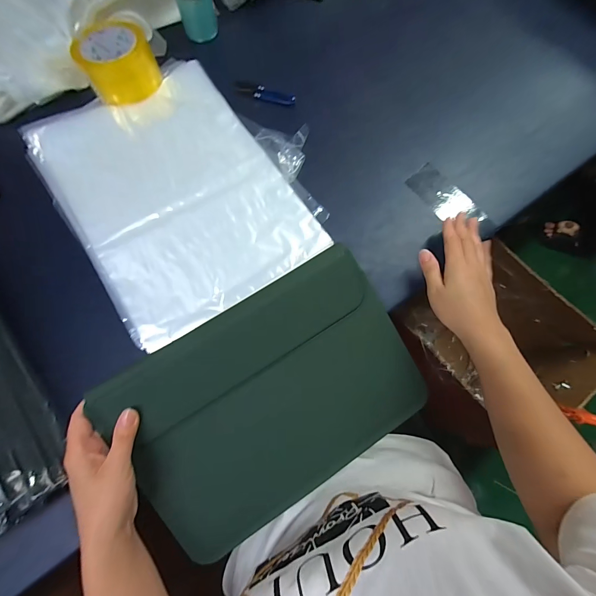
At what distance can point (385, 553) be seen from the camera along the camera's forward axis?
213mm

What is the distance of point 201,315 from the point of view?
0.39 m

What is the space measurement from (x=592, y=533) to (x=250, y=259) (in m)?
0.41

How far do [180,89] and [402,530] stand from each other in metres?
0.64

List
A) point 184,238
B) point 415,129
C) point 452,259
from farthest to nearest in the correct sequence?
1. point 415,129
2. point 184,238
3. point 452,259

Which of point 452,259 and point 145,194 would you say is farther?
point 145,194

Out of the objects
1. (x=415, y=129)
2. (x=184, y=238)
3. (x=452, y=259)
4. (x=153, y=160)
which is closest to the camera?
(x=452, y=259)

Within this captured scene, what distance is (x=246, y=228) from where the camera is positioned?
420 millimetres

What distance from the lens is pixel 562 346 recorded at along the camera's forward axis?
77.6cm

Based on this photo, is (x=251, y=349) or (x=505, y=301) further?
(x=505, y=301)

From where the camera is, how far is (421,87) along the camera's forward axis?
1.727ft

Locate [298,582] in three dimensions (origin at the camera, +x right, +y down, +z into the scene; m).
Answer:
(0.000, 0.210, 0.220)

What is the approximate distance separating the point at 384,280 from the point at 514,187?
242 mm

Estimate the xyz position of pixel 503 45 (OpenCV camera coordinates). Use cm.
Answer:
(36.8, -45.2, 53.4)

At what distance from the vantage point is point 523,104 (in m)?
0.50

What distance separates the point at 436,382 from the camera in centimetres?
69.2

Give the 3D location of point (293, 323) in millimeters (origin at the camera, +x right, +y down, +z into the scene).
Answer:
(-5, 31, 363)

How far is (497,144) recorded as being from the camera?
47.8cm

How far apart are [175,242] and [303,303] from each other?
199 millimetres

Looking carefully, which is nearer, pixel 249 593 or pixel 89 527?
pixel 249 593

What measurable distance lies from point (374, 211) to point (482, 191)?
16.7 centimetres

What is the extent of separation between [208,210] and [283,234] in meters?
0.11

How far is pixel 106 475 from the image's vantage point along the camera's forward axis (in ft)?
0.95
